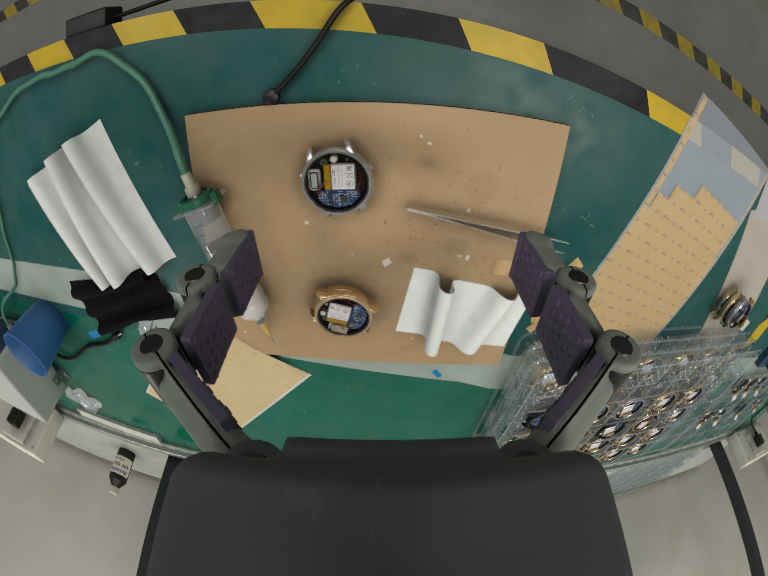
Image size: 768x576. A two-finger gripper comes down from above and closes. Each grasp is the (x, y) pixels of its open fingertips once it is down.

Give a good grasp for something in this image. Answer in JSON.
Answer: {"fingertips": [[299, 294], [391, 307]]}

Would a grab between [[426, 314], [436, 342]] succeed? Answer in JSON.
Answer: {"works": false, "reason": "finger_hits_object"}

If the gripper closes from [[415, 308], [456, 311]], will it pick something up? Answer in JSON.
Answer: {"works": true}

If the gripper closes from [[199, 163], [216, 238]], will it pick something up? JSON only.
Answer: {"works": false, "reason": "slips"}

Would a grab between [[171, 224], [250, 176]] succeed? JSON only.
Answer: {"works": true}

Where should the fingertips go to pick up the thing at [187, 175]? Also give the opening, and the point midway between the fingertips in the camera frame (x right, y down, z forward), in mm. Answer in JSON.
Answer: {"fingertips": [[174, 181], [205, 150]], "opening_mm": 35, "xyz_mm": [-127, -79, 193]}

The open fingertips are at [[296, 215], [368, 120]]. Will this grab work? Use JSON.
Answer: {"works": true}

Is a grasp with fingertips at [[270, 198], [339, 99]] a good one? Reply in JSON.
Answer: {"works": false, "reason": "slips"}

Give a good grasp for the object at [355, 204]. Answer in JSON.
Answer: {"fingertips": [[285, 163], [387, 194]]}

